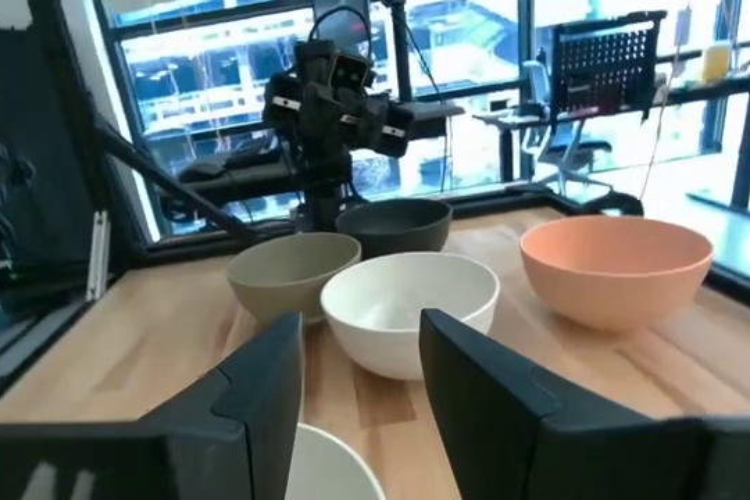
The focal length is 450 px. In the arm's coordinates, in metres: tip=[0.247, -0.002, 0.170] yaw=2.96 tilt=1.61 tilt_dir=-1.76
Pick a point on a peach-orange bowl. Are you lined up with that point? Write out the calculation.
Peach-orange bowl: at (613, 282)
Where the gripper would land if it went straight down: below the picture
Offset right in the picture ≈ 0.202 m
Offset up in the picture ≈ 0.233 m
Picture right, in the arm's axes = (cos(yaw), sin(yaw)) = (cos(2.96), sin(2.96)) = (-0.984, 0.181)
Picture up, in the arm's axes = (-sin(yaw), cos(yaw)) = (-0.181, -0.984)
Move = offset right * picture right + offset up * picture up = 0.202 * (-0.984, 0.181) + 0.233 * (-0.181, -0.984) = (-0.241, -0.193) m
New position = tip + move = (0.247, -0.002) + (-0.241, -0.193) = (0.006, -0.195) m
Distance to move = sqrt((-0.241)^2 + (-0.193)^2) = 0.309 m
Lined up (within 0.02 m)? 0.309 >= 0.02, so no
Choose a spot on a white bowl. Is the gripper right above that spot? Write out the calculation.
White bowl: at (378, 293)
Where the gripper would land if it went straight down: below the picture
Offset right in the picture ≈ 0.022 m
Offset up in the picture ≈ 0.313 m
Picture right, in the arm's axes = (cos(yaw), sin(yaw)) = (cos(2.96), sin(2.96)) = (-0.984, 0.181)
Picture up, in the arm's axes = (-sin(yaw), cos(yaw)) = (-0.181, -0.984)
Move = offset right * picture right + offset up * picture up = 0.022 * (-0.984, 0.181) + 0.313 * (-0.181, -0.984) = (-0.078, -0.304) m
New position = tip + move = (0.247, -0.002) + (-0.078, -0.304) = (0.169, -0.306) m
Distance to move = sqrt((-0.078)^2 + (-0.304)^2) = 0.314 m
Lined up (within 0.02 m)? 0.314 >= 0.02, so no
